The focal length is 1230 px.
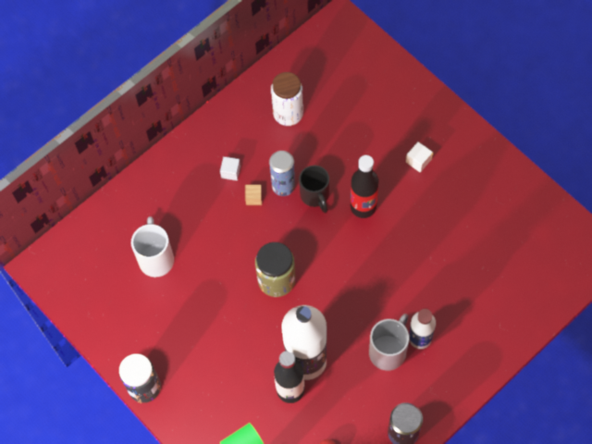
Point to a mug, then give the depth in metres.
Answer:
[153, 250], 2.774 metres

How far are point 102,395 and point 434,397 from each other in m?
1.181

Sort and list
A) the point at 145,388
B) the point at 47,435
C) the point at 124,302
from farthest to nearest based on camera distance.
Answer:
1. the point at 47,435
2. the point at 124,302
3. the point at 145,388

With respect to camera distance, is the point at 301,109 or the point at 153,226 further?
the point at 301,109

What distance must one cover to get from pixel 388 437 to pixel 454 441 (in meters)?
0.837

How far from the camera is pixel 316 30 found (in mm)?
2994

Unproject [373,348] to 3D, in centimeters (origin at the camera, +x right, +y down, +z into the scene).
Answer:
(16.1, 26.4, 257.3)

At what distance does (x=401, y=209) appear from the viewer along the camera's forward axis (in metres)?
2.802

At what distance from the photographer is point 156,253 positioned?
109.06 inches

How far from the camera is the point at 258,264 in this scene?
261.7cm

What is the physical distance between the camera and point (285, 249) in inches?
103.47

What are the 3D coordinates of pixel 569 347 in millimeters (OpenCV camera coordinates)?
(770, 353, 3472)

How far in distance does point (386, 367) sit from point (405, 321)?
10.7cm

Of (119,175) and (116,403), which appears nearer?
(119,175)

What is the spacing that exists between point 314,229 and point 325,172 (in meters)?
0.133

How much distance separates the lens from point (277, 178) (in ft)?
8.981

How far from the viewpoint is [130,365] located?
2.526 metres

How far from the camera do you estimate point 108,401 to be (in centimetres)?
344.5
